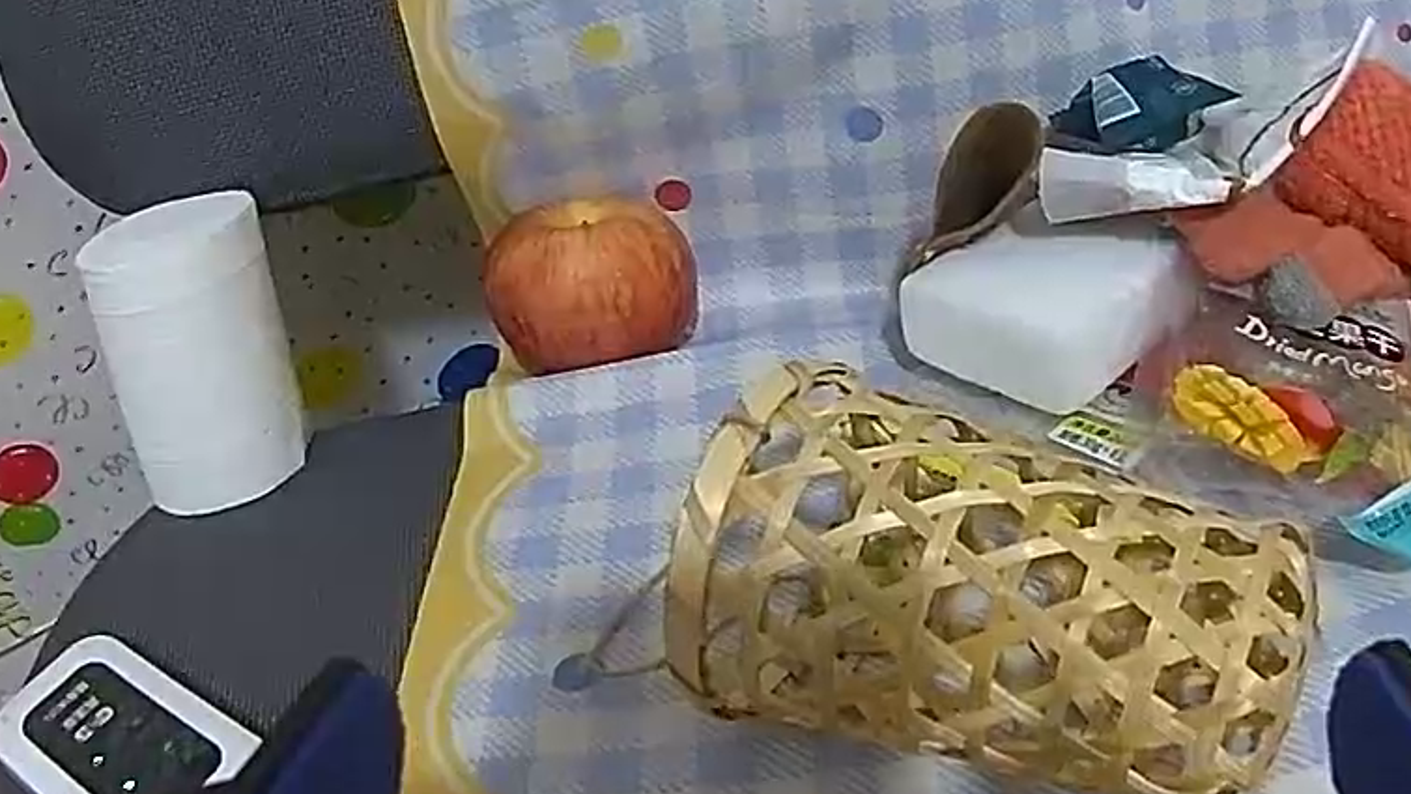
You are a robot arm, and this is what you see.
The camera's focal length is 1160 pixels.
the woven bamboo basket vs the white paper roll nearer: the woven bamboo basket
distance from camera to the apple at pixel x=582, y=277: 16.2 inches
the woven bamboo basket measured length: 5.4 inches
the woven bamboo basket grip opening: 2.8 inches
